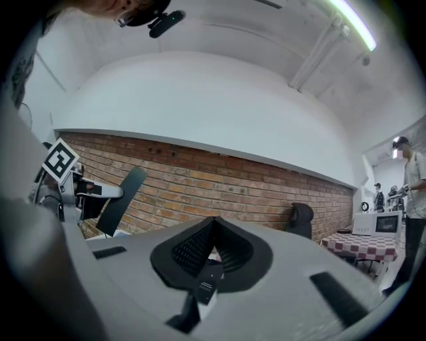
**Distance, point (290, 206) to point (149, 156)? I need it in inches. Answer in a sentence.**
A straight line from point (290, 206) to point (149, 156) would be 46.0 inches long.

**what depth is point (149, 156) at
I need it in inches. Answer in a sentence.**
The distance from the camera to point (149, 156) is 25.9 inches.

**What's the straight distance from point (136, 214) over to point (184, 165)? I need it in inches. Answer in a sentence.**
The distance from point (136, 214) to point (184, 165) is 18.9 inches.

**For this image, determine the depth of point (184, 165). I need it in inches. Answer in a sentence.**
The camera sees point (184, 165) at a depth of 26.6 inches.

